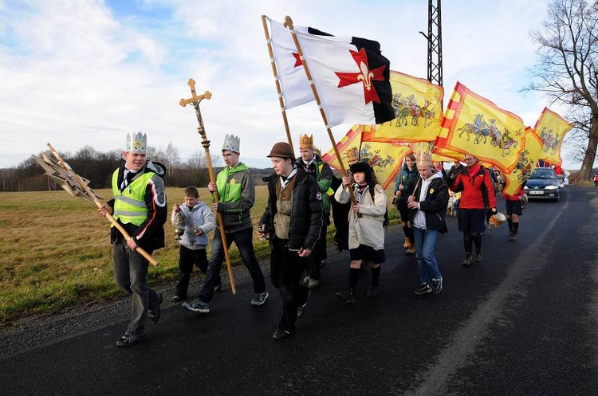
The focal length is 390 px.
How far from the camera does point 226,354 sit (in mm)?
3553

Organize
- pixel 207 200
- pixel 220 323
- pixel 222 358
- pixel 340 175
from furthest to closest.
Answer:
pixel 207 200 > pixel 340 175 > pixel 220 323 > pixel 222 358

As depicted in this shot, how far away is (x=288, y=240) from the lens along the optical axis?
4012 mm

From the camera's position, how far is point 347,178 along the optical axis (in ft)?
15.9

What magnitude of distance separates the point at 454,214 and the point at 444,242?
18.2 ft

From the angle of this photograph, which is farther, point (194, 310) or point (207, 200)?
point (207, 200)

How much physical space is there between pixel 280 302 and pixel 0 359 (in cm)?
283

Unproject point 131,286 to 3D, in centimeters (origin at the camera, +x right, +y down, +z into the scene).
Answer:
(-168, 89, 394)

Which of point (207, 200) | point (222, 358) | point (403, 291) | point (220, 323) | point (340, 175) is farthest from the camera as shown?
point (207, 200)

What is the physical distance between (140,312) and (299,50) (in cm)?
344

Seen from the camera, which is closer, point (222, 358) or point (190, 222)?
point (222, 358)

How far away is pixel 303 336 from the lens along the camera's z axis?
3957mm

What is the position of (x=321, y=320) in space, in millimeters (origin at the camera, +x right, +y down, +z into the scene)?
(255, 1376, 4379)

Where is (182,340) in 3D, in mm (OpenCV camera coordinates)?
(-1161, 1418, 3883)

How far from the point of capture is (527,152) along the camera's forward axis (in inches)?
301

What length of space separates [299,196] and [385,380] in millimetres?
1808

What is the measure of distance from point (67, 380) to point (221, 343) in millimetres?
1285

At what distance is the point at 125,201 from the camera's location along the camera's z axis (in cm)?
388

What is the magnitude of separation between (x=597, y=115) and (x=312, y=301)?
45.4 metres

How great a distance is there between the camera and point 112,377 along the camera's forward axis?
126 inches

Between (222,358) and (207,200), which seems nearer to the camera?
(222,358)

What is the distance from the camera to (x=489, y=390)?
9.73 feet

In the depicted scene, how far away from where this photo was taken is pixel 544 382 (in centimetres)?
304
